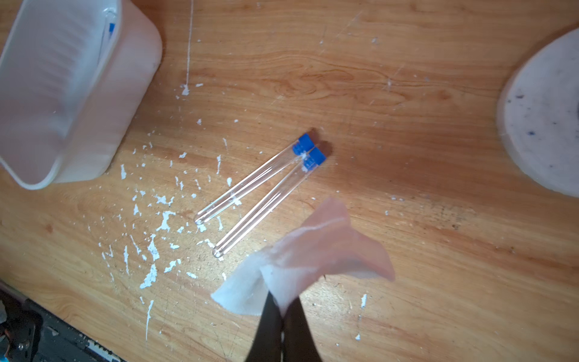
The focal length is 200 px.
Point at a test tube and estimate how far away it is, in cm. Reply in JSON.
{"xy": [314, 160], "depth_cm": 19.8}
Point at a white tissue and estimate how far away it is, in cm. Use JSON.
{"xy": [284, 278], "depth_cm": 7.4}
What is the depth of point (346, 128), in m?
0.20
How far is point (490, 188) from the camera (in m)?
0.17
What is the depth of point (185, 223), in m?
0.25
